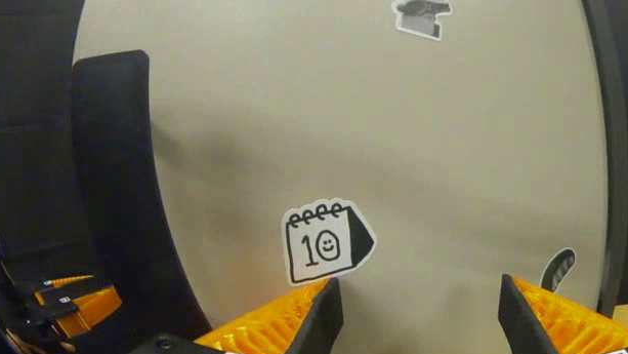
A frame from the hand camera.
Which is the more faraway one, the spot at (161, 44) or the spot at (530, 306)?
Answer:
spot at (161, 44)
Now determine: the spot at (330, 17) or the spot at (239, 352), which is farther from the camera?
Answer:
spot at (330, 17)
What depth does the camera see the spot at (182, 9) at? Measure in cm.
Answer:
12.3
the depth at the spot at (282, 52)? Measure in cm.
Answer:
13.7
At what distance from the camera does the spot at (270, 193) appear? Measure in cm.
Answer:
14.4
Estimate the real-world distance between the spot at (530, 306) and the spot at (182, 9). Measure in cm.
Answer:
20.0
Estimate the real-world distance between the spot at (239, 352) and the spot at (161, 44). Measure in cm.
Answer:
13.4
